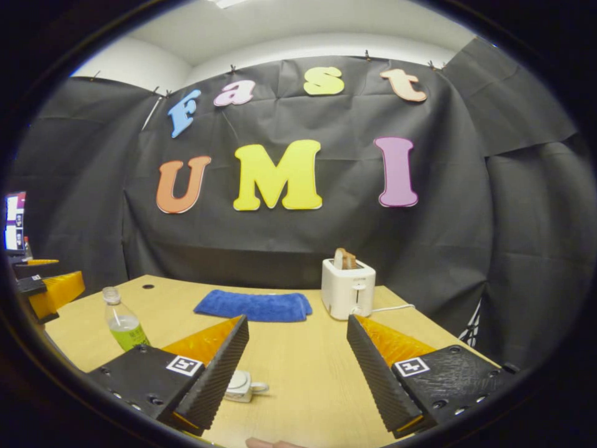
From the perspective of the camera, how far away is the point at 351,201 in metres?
0.713

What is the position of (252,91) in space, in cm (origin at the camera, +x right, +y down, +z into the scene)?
(-22.9, -78.6, 83.8)

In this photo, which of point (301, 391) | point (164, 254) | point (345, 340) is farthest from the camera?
point (164, 254)

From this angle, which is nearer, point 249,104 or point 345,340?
point 345,340

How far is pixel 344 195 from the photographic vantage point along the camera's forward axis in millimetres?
721

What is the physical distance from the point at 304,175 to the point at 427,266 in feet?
1.958

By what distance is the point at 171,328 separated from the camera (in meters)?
0.416

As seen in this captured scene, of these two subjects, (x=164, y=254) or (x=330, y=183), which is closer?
(x=330, y=183)

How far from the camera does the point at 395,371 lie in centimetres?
5.8

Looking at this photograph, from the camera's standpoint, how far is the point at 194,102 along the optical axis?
88.1 centimetres

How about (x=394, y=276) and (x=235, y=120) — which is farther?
(x=235, y=120)

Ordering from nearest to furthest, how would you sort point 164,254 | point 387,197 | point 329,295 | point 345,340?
point 345,340 → point 329,295 → point 387,197 → point 164,254

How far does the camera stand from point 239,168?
80.8 centimetres

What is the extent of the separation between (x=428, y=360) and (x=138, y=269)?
50.47 inches

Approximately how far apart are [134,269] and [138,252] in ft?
0.404

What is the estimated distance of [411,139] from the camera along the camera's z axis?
0.673 metres

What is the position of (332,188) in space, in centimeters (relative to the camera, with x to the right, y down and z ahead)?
(12.3, -15.1, 73.7)

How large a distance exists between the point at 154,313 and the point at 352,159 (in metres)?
0.924

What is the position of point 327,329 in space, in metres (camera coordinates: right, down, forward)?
(0.079, 0.310, 0.473)

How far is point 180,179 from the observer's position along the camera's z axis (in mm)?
854

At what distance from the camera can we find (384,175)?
68.0 centimetres

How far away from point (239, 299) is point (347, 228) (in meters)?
0.478

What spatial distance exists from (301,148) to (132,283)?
1.040 m
